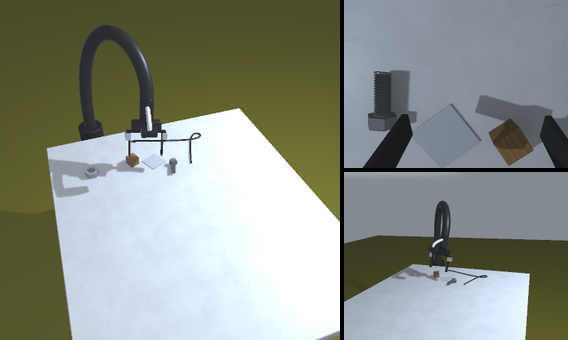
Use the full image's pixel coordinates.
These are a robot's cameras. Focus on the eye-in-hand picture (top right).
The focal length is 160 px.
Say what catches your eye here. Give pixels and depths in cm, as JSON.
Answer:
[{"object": "cube", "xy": [510, 142], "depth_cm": 15.2}, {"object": "bolt", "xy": [382, 103], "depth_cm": 16.5}, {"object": "tile", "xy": [445, 136], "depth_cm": 18.4}]

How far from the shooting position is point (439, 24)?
0.567 ft

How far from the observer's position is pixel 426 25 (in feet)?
0.568

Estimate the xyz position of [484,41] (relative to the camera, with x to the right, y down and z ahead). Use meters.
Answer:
(0.032, -0.045, 0.173)

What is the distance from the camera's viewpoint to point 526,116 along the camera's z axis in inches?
7.14

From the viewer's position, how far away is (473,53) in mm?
175

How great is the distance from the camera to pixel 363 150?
19.0cm

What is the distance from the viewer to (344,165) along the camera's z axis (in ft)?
0.633

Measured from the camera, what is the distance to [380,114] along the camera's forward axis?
16.4 centimetres

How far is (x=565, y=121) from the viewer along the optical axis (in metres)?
0.181

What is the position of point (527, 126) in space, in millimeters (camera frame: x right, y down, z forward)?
(89, 52, 183)
